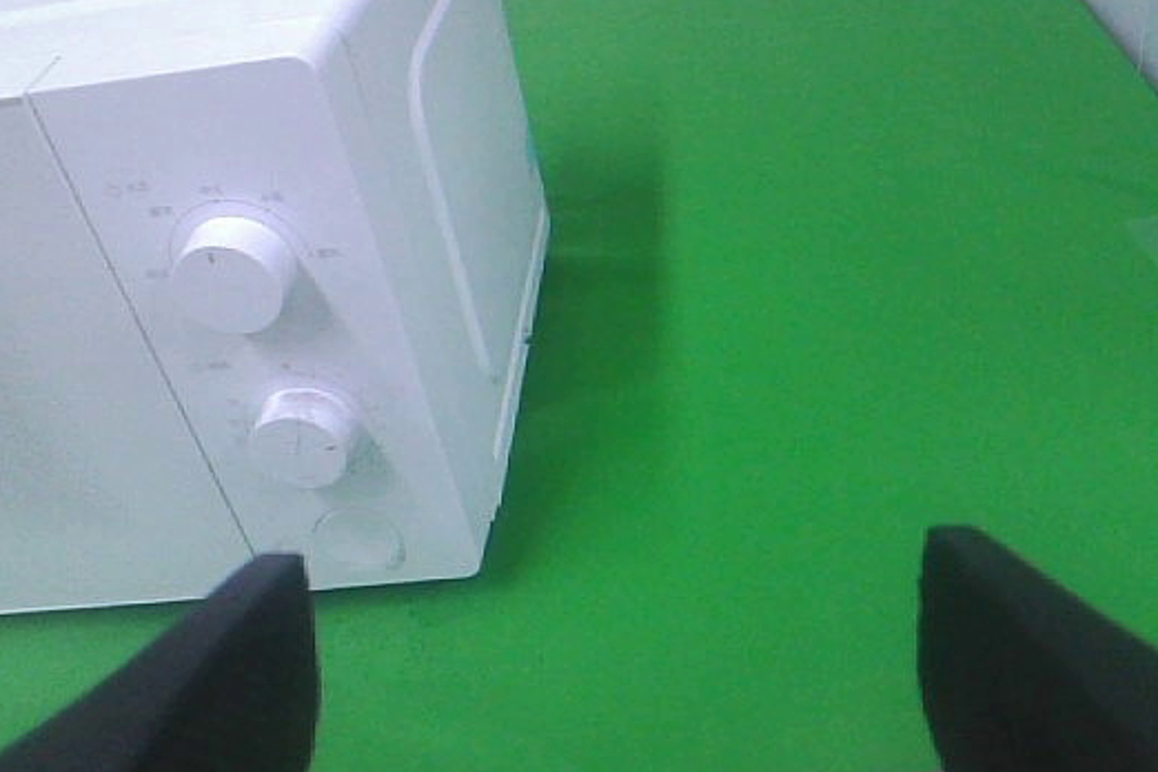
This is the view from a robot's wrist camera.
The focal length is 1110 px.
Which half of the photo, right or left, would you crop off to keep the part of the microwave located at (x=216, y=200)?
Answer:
right
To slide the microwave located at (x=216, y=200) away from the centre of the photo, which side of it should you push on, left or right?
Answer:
right
